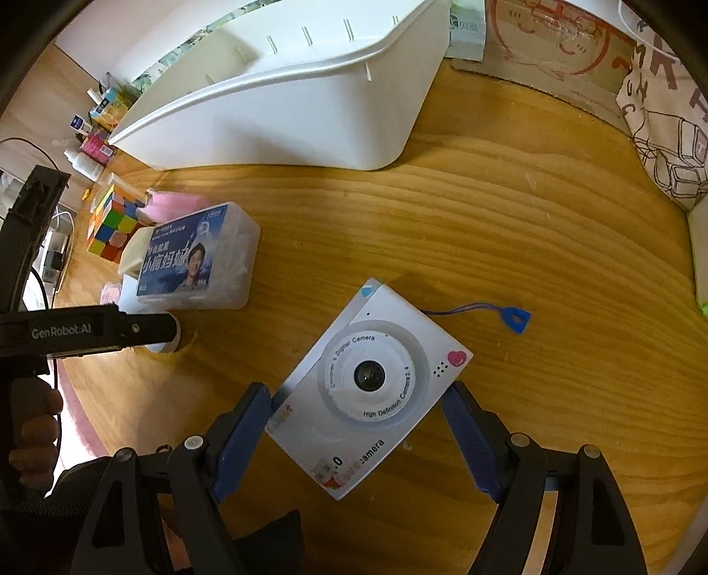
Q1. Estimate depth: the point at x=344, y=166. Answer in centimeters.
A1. 15.2

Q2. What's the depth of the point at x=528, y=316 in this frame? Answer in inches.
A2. 4.6

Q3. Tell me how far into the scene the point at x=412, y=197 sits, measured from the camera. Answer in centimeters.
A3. 14.4

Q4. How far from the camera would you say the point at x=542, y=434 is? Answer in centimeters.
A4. 10.3

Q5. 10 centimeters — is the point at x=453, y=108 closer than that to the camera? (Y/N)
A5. N

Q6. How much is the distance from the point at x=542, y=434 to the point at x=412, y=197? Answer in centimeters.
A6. 14.6

